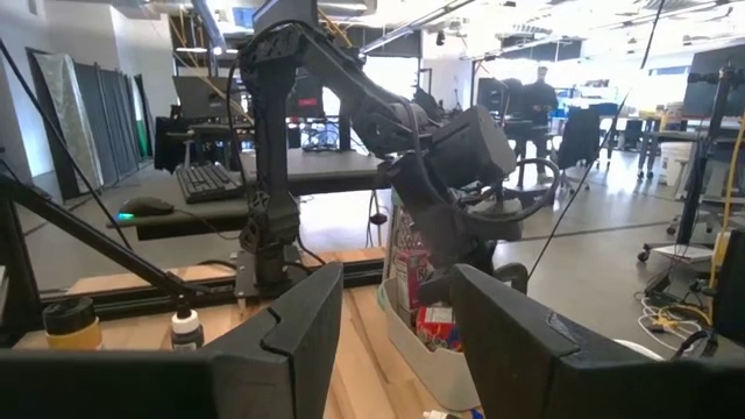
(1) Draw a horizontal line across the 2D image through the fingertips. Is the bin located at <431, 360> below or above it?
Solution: The bin located at <431, 360> appears below the fingertips in the 2D image.
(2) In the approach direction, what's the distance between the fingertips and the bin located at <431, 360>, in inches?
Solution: Roughly 10.2 inches ahead of the tips.
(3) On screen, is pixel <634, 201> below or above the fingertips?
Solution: In the photo, pixel <634, 201> is above the fingertips.
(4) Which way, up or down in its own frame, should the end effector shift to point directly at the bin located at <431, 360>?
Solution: The gripper should go down.
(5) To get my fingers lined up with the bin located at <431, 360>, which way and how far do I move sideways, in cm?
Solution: 6.2 centimetres to the right, roughly.
